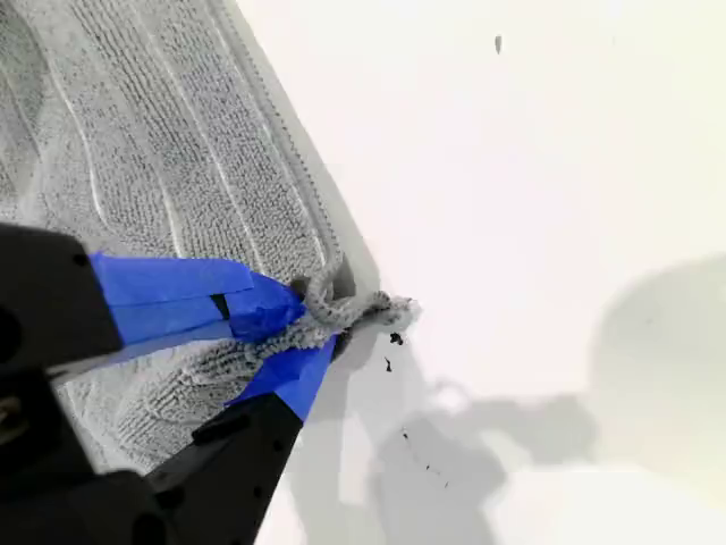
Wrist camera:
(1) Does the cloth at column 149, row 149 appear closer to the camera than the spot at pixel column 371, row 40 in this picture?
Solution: no
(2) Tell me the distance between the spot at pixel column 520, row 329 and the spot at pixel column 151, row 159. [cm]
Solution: 12.6 cm
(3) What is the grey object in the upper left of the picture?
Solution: It is a grey towel or cloth with ribbed stripes.
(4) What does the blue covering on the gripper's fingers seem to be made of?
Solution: Blue adhesive tape
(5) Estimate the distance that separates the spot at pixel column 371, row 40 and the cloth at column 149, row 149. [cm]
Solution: 8.0 cm
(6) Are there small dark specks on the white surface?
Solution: Yes, several small dark specks are scattered on the white surface.
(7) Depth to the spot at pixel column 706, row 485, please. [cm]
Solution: 12.5 cm
